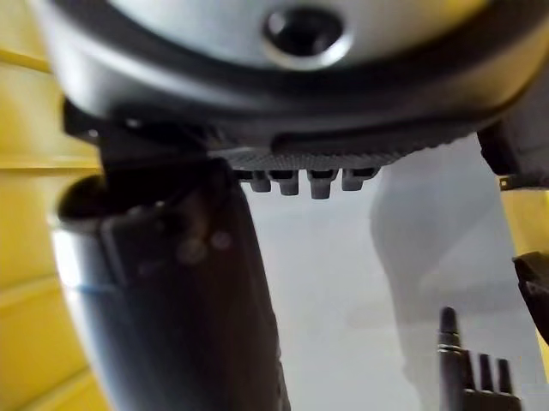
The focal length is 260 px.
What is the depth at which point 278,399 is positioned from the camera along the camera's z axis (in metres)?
0.082

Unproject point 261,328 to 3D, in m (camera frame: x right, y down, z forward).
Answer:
(-0.005, 0.031, 0.067)

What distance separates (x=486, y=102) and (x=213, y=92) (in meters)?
0.059

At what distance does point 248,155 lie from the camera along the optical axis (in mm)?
67

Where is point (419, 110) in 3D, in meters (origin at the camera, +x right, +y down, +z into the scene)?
(0.031, -0.022, 0.058)

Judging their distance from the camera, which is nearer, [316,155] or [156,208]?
[156,208]

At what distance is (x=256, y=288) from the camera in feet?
0.215

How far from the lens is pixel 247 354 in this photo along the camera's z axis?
0.209 feet

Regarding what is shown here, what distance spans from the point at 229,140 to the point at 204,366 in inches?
2.01

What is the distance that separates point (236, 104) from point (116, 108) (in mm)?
25

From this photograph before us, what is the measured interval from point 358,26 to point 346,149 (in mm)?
25

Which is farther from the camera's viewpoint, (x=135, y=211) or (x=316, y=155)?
(x=316, y=155)

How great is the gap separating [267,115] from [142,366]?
0.058 m

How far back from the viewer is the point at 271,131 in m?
0.059

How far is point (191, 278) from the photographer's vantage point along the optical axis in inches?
2.07

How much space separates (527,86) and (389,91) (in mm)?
32

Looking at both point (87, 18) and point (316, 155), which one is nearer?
point (87, 18)

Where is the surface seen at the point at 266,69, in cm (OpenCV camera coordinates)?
(-0.3, -2.9, 5.3)

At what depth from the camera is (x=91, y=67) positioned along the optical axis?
5.1 cm

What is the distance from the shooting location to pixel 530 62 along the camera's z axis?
52 mm

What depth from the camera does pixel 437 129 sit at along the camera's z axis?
61 mm
